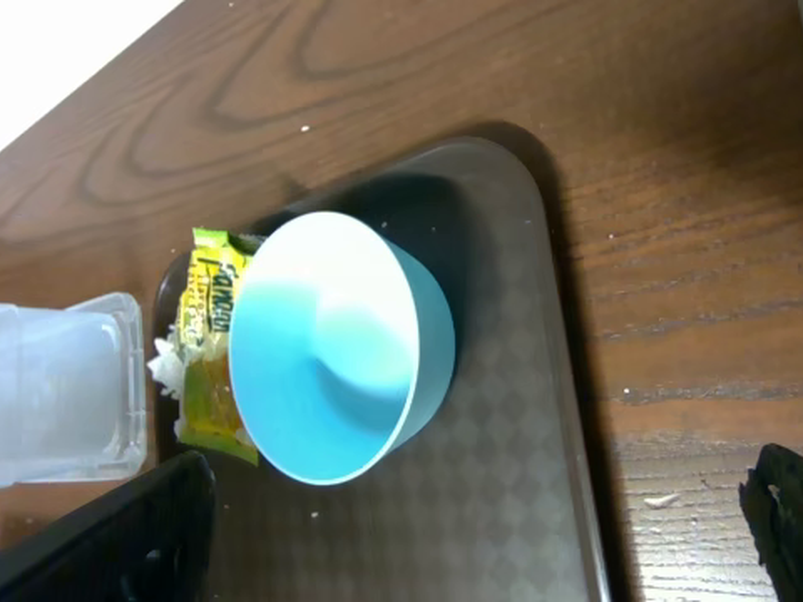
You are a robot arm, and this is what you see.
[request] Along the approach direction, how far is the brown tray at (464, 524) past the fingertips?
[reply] It's 111 millimetres.
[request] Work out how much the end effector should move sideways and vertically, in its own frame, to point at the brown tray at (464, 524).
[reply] It's 4 millimetres to the left and 126 millimetres down.
